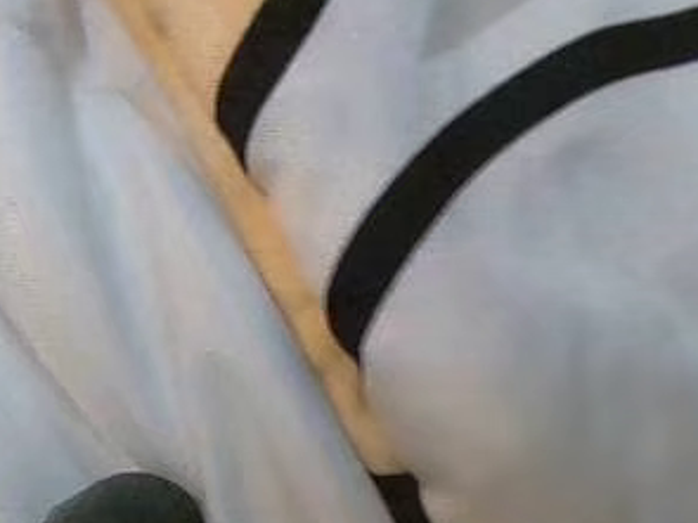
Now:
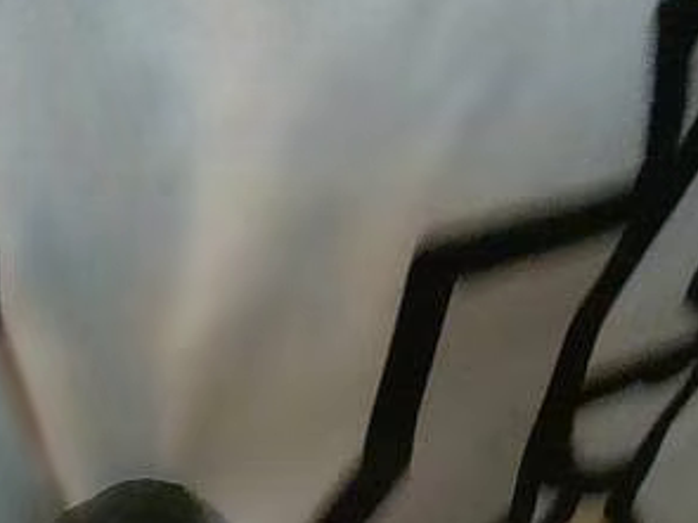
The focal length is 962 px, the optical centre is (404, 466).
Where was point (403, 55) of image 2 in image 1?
out of view
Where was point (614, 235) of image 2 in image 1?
out of view
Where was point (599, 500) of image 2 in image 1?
out of view
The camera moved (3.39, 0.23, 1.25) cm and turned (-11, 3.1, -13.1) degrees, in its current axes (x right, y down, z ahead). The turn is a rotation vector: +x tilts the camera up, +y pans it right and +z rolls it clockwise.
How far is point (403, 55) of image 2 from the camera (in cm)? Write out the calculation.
Same point in image 1: out of view, so can't triangulate
Depth by eye ~ 8.3 cm
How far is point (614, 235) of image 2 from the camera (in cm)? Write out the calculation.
Same point in image 1: out of view, so can't triangulate
Depth by eye ~ 10.8 cm
